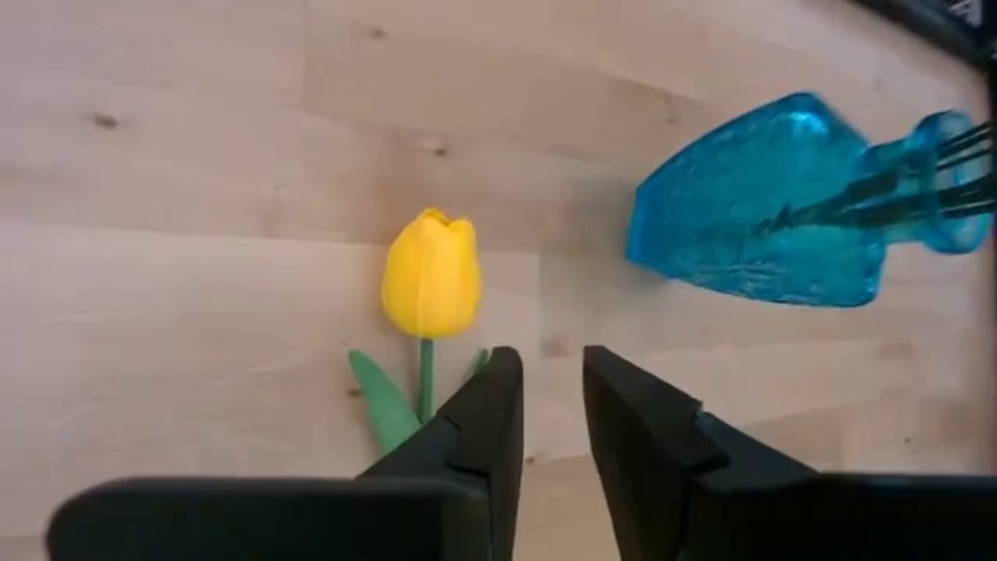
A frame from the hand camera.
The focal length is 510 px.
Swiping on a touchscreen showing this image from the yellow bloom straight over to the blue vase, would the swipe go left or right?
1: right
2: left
1
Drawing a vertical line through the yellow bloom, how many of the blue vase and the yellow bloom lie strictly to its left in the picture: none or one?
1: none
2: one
1
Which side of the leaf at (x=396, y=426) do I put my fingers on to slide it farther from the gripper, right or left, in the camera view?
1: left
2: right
2
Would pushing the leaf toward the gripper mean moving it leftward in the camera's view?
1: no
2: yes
1
